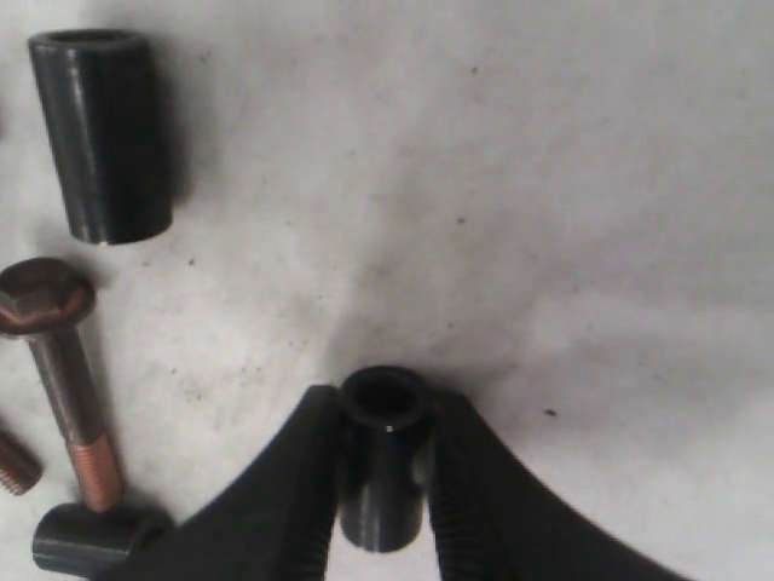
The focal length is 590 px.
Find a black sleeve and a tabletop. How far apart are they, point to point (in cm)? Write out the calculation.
Black sleeve: at (383, 483), depth ≈ 10.9 cm
Tabletop: at (606, 183), depth ≈ 9.4 cm
Offset across the image ≈ 6.3 cm
Depth offset = 10.9 − 9.4 = 1.5 cm
Straight-line distance = √(offset across the image² + depth offset²) = √(6.3² + 1.5²) = 6.5 cm
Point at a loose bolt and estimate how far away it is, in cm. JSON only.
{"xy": [67, 374], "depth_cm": 13.5}
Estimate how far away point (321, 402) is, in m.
0.106
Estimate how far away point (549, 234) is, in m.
0.100
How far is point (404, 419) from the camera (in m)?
0.105
